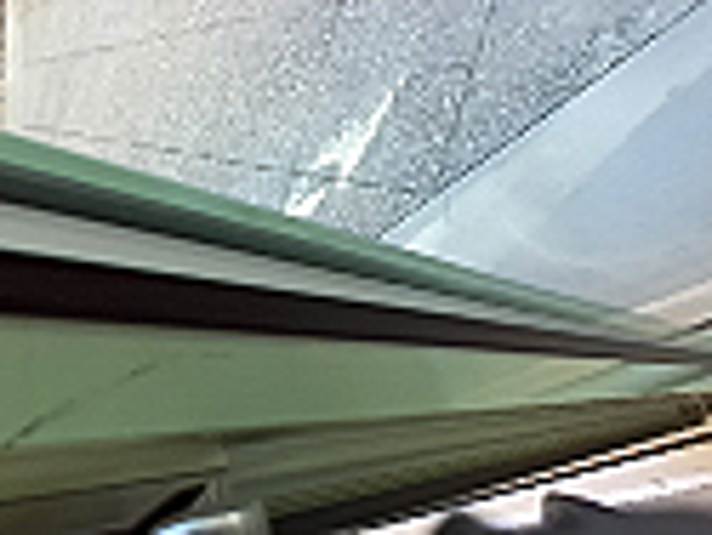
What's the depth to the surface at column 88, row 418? 0.150 m
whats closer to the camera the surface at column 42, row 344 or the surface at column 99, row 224 the surface at column 42, row 344
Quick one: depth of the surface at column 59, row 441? 0.148 m
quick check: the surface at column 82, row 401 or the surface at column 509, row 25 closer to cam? the surface at column 82, row 401
